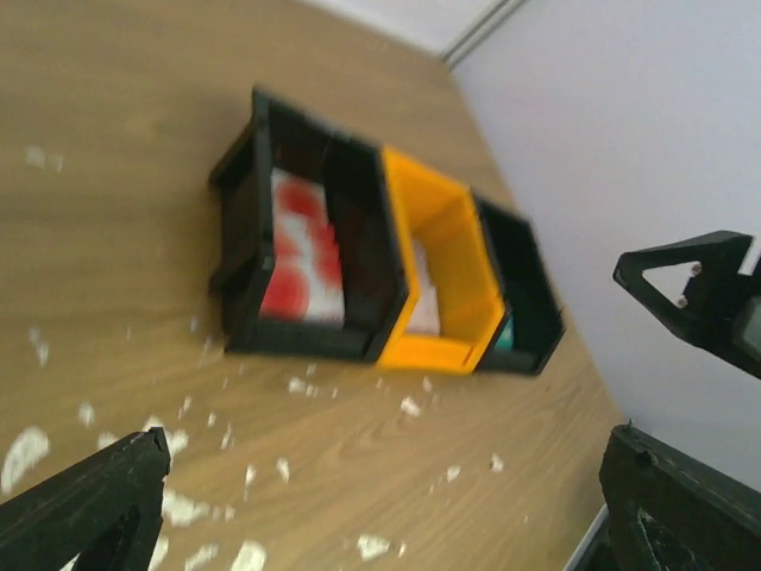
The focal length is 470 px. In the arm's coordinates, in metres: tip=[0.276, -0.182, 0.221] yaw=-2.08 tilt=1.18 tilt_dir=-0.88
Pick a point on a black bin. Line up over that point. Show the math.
Black bin: at (281, 137)
Spot straight below the gripper: (100, 541)
Error right in the picture ≈ 0.030 m
Error up in the picture ≈ 0.272 m
Picture right, in the arm's axes = (cos(yaw), sin(yaw)) = (cos(-2.08), sin(-2.08)) = (-0.487, -0.873)
Picture up, in the arm's axes = (-sin(yaw), cos(yaw)) = (0.873, -0.487)
Move = error right × picture right + error up × picture up = 0.030 × (-0.487, -0.873) + 0.272 × (0.873, -0.487) = (0.223, -0.159) m
New position = tip + move = (0.276, -0.182) + (0.223, -0.159) = (0.499, -0.341) m
Distance to move = √(0.223² + (-0.159)²) = 0.274 m
Lined up before the move (within 0.02 m)? 0.274 ≥ 0.02, so no
